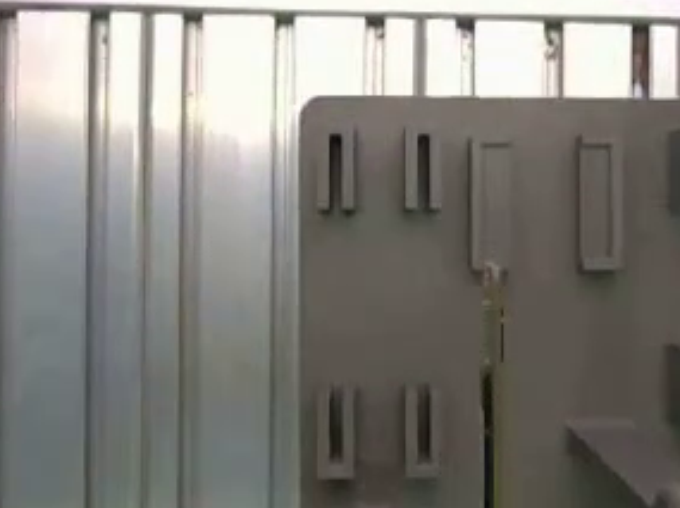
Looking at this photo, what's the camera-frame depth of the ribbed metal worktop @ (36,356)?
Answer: 42.2 centimeters or so.
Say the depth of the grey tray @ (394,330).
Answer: 41.0 centimeters from the camera.
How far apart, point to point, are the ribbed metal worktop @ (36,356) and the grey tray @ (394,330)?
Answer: Straight line: 15.4 centimeters.
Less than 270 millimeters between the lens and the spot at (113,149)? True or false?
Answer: false
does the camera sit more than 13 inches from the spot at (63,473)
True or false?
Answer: true
